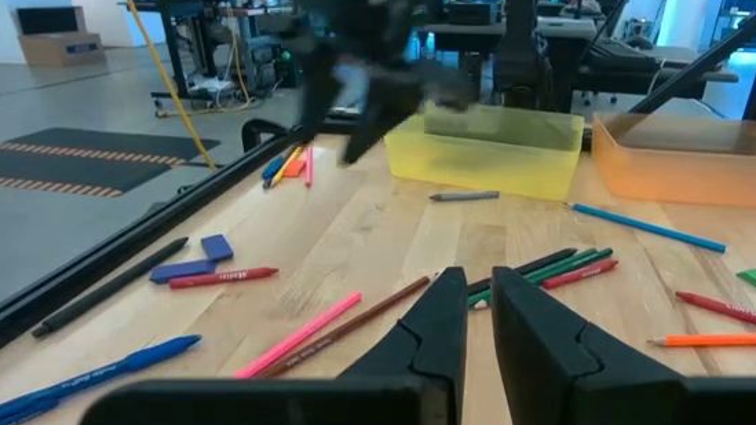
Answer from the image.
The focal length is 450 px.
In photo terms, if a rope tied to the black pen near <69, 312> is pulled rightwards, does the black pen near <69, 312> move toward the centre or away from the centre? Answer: Toward the centre
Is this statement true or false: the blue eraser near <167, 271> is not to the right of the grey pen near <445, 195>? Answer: True
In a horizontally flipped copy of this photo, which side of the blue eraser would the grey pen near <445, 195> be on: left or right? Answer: Left
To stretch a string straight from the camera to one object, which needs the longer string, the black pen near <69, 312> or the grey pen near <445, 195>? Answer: The grey pen
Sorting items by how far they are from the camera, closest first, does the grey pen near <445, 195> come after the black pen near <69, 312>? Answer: Yes
